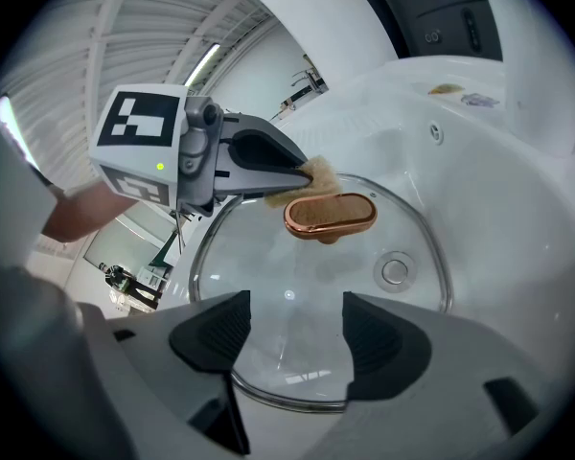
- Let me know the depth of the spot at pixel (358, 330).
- I'd say 0.070 m.
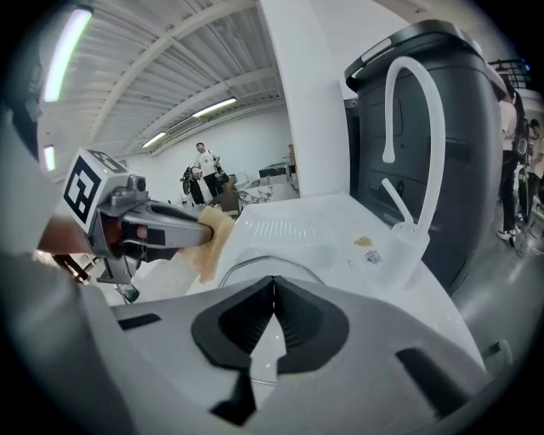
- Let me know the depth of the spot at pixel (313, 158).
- I'd say 0.531 m.
